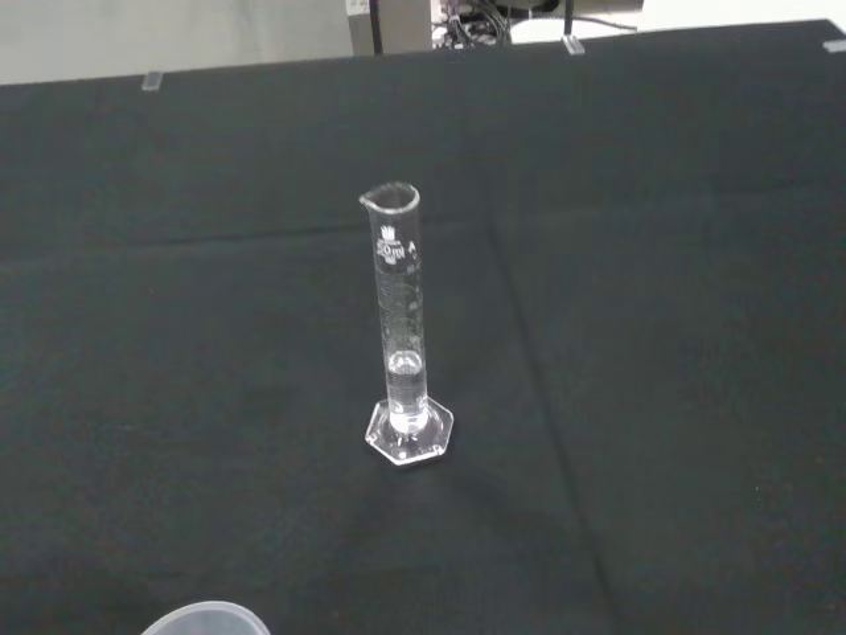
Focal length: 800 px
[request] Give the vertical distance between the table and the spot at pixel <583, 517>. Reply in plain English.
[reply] Relative to the table, the height of the spot at pixel <583, 517> is 0 millimeters.
